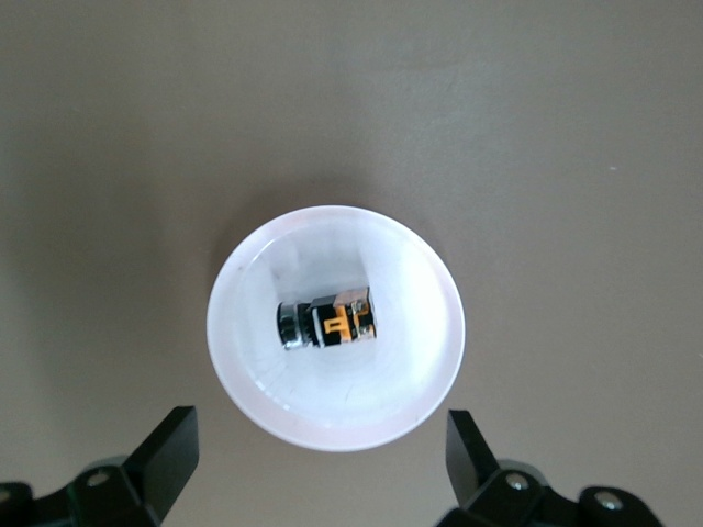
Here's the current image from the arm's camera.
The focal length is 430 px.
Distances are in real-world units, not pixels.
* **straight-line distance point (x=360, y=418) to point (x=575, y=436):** 0.171 m
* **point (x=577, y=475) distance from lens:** 0.341 m
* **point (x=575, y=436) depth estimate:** 0.334 m
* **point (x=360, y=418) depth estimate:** 0.329 m
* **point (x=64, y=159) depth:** 0.308 m
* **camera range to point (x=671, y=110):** 0.283 m
